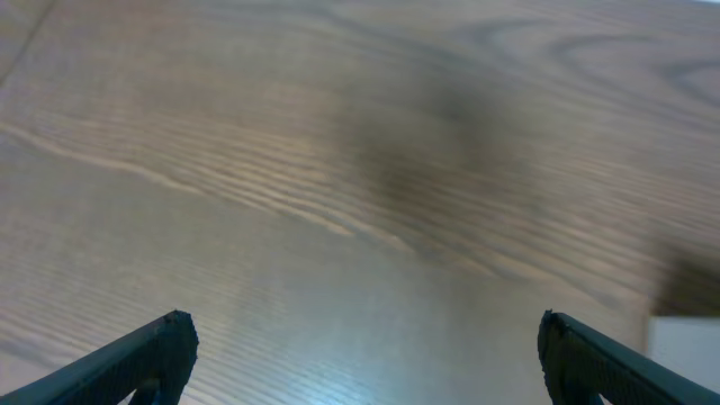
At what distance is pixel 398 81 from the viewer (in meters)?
0.39

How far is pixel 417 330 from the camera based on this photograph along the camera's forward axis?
12.50 inches

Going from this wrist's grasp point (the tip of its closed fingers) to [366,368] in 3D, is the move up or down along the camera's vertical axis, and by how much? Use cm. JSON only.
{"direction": "down", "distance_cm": 10.8}

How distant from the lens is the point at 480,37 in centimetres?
39.4

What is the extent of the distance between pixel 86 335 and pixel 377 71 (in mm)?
384

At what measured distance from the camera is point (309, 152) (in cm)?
37.1

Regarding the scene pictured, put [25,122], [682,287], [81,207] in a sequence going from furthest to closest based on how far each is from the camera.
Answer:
[25,122], [81,207], [682,287]

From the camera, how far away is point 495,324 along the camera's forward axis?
0.32 m

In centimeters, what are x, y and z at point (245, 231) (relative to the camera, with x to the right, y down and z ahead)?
(-11.3, 2.7, 35.3)

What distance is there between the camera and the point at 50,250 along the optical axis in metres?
0.36

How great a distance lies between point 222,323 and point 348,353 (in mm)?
118

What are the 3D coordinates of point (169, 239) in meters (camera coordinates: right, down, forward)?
(-0.190, 0.035, 0.356)

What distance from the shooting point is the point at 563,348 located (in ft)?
0.27

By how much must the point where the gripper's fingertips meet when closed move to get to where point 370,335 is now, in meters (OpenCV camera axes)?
(0.007, 0.082, 0.223)

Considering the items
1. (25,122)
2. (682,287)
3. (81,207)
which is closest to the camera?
(682,287)

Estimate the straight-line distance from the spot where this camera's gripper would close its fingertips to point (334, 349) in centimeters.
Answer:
24.2

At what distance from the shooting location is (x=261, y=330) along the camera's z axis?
1.069 feet

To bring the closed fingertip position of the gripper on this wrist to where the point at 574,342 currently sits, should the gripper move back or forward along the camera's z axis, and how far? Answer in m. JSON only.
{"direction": "back", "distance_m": 0.018}

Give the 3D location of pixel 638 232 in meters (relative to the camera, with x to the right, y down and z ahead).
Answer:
(0.249, 0.027, 0.327)

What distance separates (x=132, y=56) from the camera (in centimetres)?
42.2

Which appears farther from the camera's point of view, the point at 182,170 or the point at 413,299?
the point at 182,170

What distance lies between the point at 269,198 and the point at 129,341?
291 mm

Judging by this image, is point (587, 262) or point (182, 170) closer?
point (587, 262)

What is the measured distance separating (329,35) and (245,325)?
0.32 m

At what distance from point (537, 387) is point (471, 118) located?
0.25 m

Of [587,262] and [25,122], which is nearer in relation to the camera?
[587,262]

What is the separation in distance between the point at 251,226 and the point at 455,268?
0.642 feet
